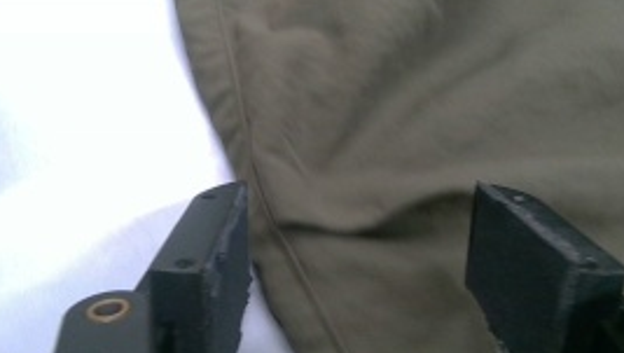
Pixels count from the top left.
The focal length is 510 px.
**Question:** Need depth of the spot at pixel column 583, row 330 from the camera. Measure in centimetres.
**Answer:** 7.2

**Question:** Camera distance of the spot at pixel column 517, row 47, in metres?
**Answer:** 0.172

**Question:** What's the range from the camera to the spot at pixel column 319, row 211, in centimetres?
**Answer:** 11.6

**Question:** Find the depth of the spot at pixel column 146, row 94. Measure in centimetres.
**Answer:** 12.9

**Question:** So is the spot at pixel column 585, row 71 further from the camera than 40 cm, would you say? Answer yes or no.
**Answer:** no

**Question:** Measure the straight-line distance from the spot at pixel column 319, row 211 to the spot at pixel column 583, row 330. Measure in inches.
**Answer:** 2.4

